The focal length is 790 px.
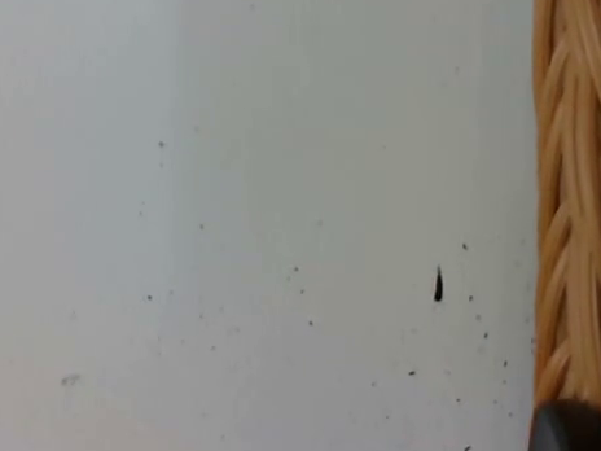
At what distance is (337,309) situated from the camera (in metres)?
0.14

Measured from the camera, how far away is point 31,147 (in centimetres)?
12.4

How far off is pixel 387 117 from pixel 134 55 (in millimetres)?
45

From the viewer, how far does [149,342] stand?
12.7 centimetres

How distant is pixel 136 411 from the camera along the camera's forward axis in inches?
4.96

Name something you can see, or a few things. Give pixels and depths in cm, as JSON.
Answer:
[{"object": "white table", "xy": [220, 211], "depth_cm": 13.2}]

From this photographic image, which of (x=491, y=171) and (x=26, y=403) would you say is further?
(x=491, y=171)

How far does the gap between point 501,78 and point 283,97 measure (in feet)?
0.15

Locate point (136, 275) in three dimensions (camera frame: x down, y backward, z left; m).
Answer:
(0.008, -0.127, 0.026)

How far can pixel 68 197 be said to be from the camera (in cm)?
12.6

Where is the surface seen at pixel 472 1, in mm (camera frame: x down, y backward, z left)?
(-42, -150, -32)

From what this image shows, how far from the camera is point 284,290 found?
0.13m

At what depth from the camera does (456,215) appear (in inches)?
5.79

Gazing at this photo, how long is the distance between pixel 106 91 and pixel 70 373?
44 millimetres

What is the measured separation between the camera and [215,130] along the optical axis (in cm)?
13.3

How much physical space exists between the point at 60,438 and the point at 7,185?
39 millimetres
